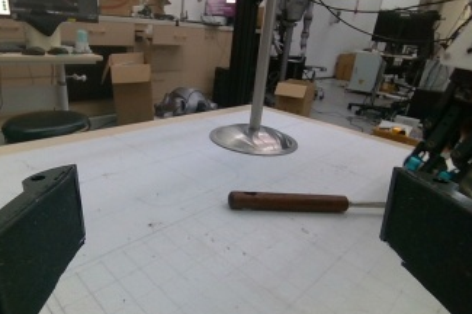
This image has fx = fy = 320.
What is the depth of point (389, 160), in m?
0.508
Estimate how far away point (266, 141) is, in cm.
52.3
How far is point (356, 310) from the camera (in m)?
0.219
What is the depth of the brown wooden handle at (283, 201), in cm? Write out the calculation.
Physical size ~ 12.9 cm
Edges: (228, 199), (347, 204)
Size in pixels = sqrt((347 - 228)**2 + (204 - 199)**2) = 119 px
Depth = focal length * physical size / size in pixels = 320 * 12.9 / 119 = 34.7 cm
